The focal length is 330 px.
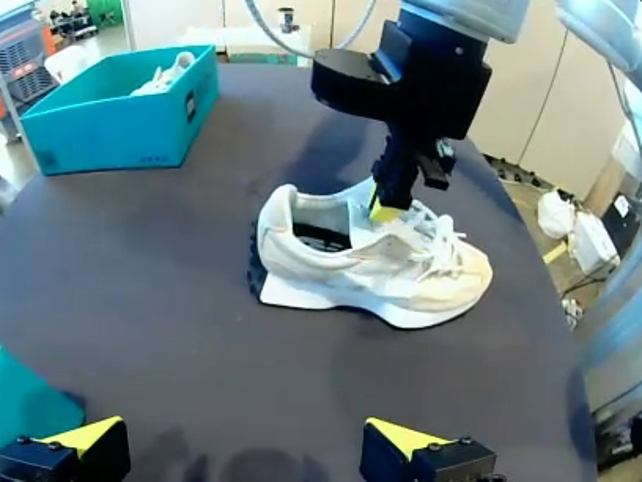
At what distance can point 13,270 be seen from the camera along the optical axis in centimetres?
32.2

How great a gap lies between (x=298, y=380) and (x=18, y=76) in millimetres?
3431

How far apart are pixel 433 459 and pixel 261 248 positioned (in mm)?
271

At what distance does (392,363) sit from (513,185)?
2628mm

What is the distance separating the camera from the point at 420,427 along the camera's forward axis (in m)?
0.282

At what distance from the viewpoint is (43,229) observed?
383 mm

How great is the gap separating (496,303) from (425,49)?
14.02 inches

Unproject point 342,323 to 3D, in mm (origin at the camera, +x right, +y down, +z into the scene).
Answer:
(24, 88, 352)

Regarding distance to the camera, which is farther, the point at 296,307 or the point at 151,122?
the point at 151,122

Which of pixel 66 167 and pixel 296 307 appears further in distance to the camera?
pixel 66 167

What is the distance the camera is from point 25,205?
418 millimetres

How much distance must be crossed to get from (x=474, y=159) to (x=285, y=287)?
0.592m

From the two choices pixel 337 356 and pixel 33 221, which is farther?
pixel 33 221

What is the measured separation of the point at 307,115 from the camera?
2.331ft

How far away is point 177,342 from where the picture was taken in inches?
11.90

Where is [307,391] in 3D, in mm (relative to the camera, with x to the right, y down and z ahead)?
(-9, 141, 292)

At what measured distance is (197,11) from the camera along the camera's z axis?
76.45 inches

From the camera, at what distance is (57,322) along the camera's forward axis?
0.287m

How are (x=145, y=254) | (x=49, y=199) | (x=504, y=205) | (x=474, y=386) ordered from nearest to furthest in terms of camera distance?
1. (x=474, y=386)
2. (x=145, y=254)
3. (x=49, y=199)
4. (x=504, y=205)

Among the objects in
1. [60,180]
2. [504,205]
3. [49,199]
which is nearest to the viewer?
[49,199]

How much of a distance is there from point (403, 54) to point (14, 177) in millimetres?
2809

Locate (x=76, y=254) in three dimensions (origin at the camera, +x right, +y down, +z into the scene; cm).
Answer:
(-32.5, 0.6, 36.0)

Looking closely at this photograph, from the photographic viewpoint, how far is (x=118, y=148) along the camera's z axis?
472 millimetres
